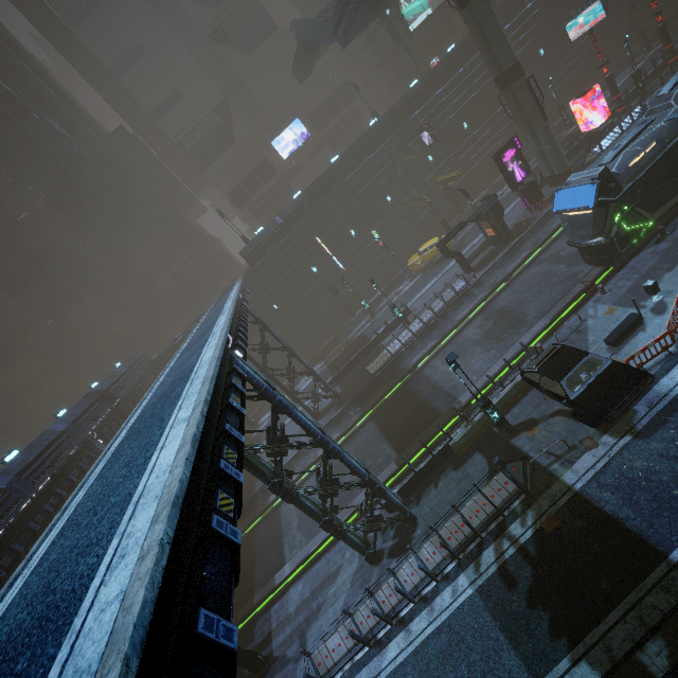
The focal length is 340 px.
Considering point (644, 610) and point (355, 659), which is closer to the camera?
point (644, 610)

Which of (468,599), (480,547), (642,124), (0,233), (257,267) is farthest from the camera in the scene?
(0,233)

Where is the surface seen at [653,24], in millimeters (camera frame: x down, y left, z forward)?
(-38365, -38365, 41406)

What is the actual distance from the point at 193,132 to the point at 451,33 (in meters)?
38.3

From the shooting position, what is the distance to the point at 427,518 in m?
15.3

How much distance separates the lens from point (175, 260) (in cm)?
4784

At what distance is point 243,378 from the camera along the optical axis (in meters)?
10.9

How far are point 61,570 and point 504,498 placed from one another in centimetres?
1383

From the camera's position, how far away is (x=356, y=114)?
49500 millimetres

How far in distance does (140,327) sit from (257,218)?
2317 centimetres

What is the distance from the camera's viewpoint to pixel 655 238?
17844 mm

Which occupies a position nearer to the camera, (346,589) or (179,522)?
(179,522)

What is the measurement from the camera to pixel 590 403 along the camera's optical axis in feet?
39.5

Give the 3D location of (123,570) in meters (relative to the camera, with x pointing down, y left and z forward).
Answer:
(2.16, 2.01, 3.16)

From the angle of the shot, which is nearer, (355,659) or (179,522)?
(179,522)

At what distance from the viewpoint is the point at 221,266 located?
164ft

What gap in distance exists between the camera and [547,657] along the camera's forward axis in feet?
31.7

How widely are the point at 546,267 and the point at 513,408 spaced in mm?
13173

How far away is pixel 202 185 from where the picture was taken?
49.6 meters

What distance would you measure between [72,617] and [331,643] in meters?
14.2

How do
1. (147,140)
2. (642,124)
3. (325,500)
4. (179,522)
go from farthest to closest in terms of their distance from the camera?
(147,140), (642,124), (325,500), (179,522)

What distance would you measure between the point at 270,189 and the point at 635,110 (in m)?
40.5

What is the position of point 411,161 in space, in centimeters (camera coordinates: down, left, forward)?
(-1994, -815, 3809)
